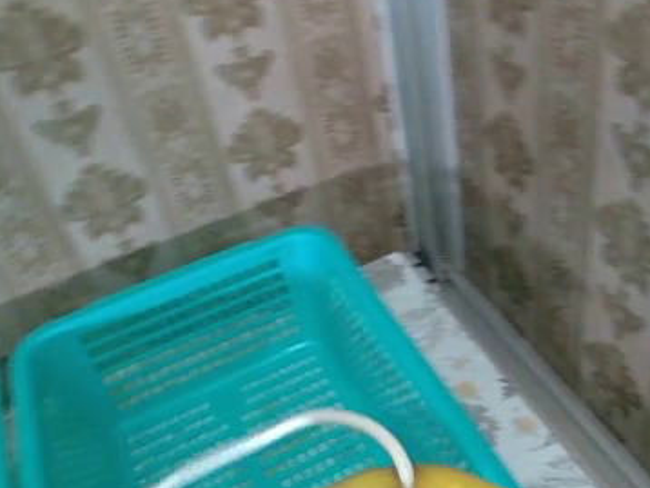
**Question:** I want to know how far the spot at pixel (640, 149) is from the spot at pixel (541, 29). Answer in millimeters.
**Answer:** 108

**Question:** I want to know how far the spot at pixel (541, 479) is from the spot at pixel (547, 162). Answer in millimeters.
**Answer:** 233

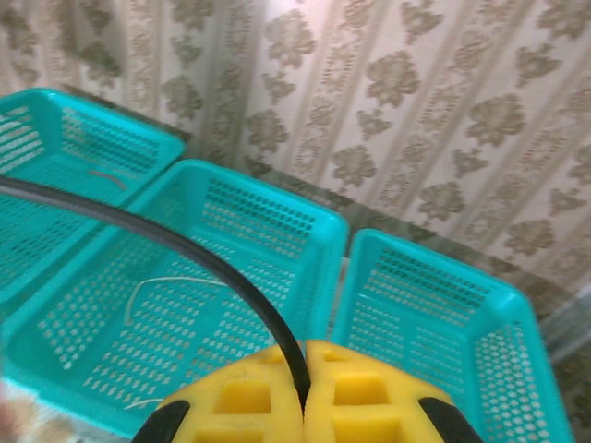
**Question:** I want to know how far the spot at pixel (416, 162) is from the spot at pixel (572, 167). Answer in millimeters.
**Answer:** 192

**Question:** I want to know how far the spot at pixel (141, 31) is from the spot at pixel (399, 29). Answer in millimeters.
**Answer:** 356

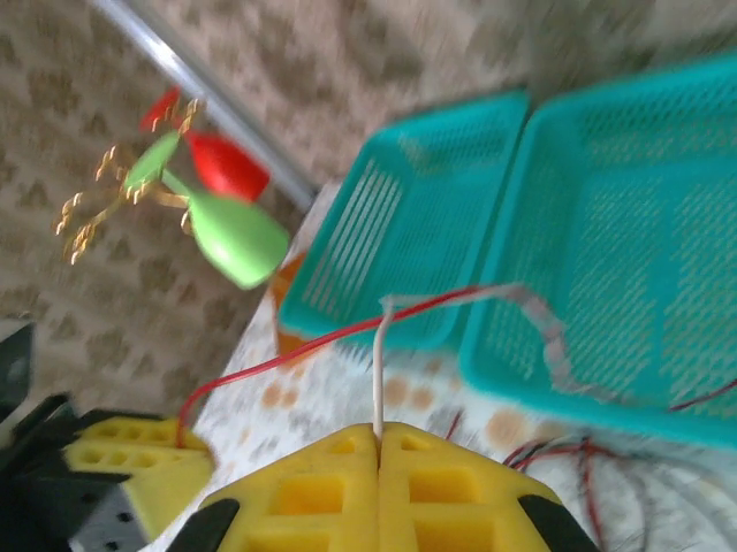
**Question:** I want to know how far the spot at pixel (261, 496) is from the spot at pixel (242, 352). Answer in millimeters.
**Answer:** 739

**Question:** I want to know how far the spot at pixel (562, 313) is from the spot at pixel (703, 150). Answer in millimeters.
**Answer:** 225

